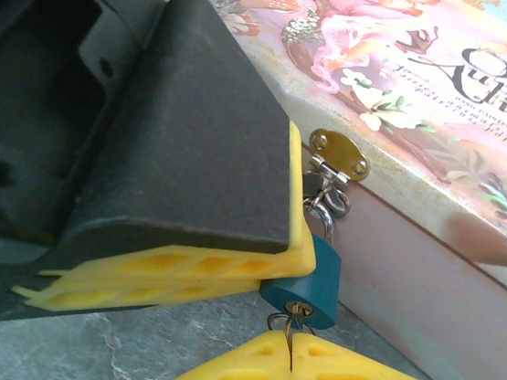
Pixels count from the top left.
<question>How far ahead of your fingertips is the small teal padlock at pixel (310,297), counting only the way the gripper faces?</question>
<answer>0.3in</answer>
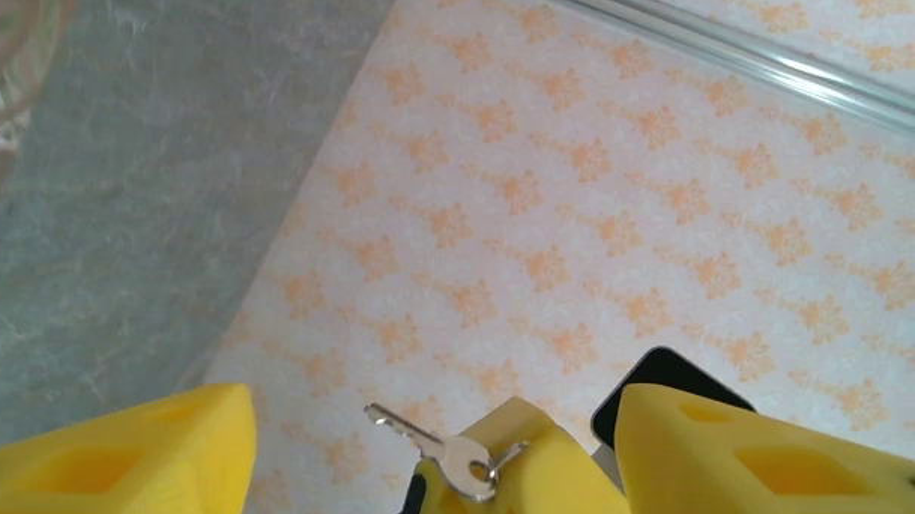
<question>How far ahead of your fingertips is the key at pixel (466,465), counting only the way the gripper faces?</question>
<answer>0.7in</answer>
